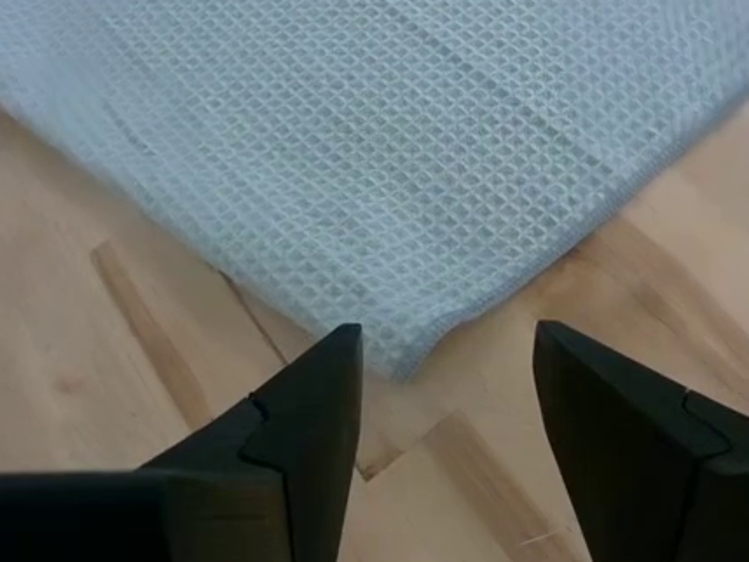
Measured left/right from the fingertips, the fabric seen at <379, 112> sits 2.2 cm left.
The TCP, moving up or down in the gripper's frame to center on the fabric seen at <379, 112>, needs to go 2.6 cm up.
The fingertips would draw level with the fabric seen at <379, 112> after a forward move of 17.3 cm.
